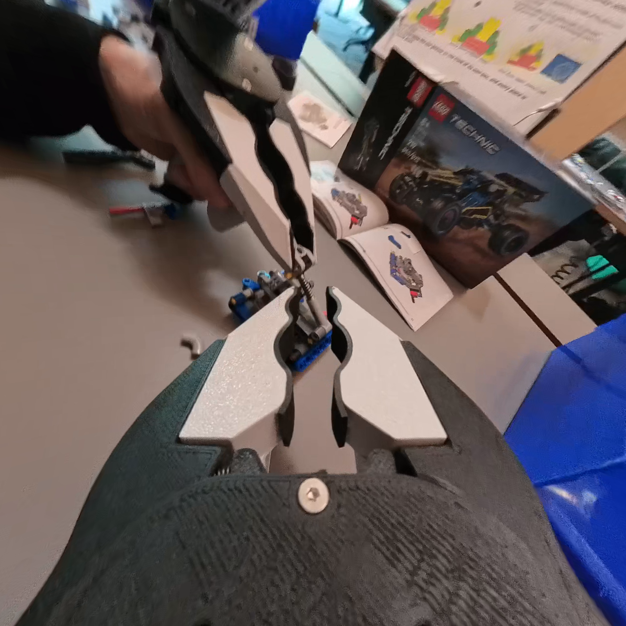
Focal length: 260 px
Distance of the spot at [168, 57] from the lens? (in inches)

5.1 inches

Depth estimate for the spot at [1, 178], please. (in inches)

7.5 inches

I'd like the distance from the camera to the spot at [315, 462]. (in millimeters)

176 millimeters

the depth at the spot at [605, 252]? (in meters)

1.170 meters

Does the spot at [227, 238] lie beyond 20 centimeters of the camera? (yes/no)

yes

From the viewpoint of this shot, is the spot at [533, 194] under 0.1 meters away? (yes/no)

no

